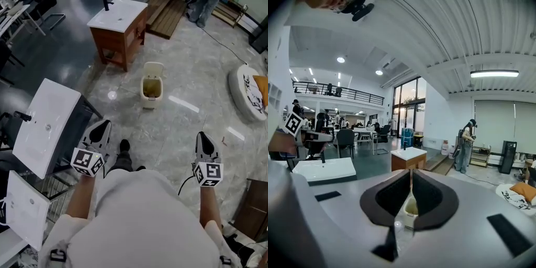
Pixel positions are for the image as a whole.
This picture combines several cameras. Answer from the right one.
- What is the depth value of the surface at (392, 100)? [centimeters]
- Roughly 661.6 cm from the viewpoint.
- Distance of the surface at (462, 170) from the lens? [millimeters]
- Somewhere near 1779 mm.
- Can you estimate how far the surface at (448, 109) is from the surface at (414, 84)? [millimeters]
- Approximately 3274 mm.
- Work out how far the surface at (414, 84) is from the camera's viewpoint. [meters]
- 4.971 m or so.
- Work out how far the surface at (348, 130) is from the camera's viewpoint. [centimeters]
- 173.3 cm, roughly.
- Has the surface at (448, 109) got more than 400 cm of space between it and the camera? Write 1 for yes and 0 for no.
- 0
